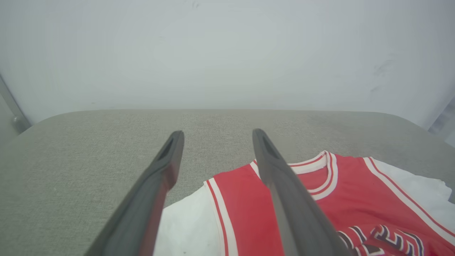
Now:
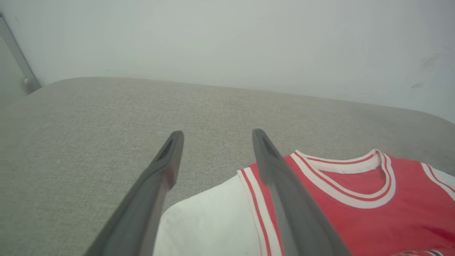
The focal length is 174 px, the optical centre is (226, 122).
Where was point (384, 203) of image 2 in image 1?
[326, 195]
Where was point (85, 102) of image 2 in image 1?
[74, 136]
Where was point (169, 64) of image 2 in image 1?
[150, 93]
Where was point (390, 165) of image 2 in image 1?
[335, 163]
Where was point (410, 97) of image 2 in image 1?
[371, 100]
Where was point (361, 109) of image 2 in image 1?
[320, 117]
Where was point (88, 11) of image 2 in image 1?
[73, 53]
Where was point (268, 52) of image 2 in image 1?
[238, 75]
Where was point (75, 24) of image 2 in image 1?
[61, 64]
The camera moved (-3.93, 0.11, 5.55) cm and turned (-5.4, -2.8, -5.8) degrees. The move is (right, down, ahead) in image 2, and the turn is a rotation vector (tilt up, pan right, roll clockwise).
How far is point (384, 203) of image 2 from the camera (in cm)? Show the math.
Same point in image 1: (326, 195)
Lens distortion: too large to triangulate
Depth by eye ≈ 19.8 cm
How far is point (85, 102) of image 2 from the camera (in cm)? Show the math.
Same point in image 1: (74, 136)
Lens distortion: small
With the camera's turn undone = (74, 136) rotated by (5.4, 2.8, 5.8) degrees = (88, 105)
Disparity in x = 88 − 85 = 3 px, too small to triangulate
Depth by eye ≈ 31.0 cm
